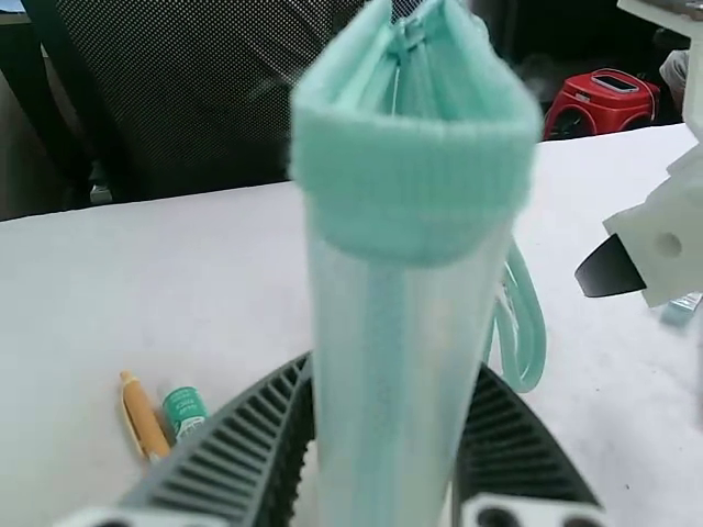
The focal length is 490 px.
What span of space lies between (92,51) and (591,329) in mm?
554

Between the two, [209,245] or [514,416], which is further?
[209,245]

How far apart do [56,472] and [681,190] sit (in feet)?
1.033

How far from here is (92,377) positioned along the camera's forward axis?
1.020ft

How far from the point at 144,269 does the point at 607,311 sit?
1.112 feet

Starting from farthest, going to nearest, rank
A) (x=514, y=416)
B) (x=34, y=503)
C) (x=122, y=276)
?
1. (x=122, y=276)
2. (x=34, y=503)
3. (x=514, y=416)

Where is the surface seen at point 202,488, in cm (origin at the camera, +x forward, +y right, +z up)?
(8.3, -2.5, -3.7)

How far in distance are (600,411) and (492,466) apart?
0.213 metres

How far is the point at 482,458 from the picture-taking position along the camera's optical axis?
90 millimetres

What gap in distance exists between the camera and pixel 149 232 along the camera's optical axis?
0.433 m

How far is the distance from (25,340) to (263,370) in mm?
174

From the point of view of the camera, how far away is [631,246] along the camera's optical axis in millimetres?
195

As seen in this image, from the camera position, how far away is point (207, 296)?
0.362m

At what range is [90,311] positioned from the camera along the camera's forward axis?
14.18 inches

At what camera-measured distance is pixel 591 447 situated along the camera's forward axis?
0.251 meters

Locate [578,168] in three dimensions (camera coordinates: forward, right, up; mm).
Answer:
(464, 210, 92)

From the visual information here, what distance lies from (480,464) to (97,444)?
0.833 feet

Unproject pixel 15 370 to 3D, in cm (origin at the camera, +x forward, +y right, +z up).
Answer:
(32.1, -21.7, -6.7)

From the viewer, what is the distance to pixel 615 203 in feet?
1.363

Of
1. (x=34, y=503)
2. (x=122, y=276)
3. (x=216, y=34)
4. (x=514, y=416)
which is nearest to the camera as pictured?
(x=514, y=416)

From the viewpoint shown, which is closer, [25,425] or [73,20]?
[25,425]

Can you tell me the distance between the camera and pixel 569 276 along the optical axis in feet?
1.154

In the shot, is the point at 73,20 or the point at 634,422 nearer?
the point at 634,422
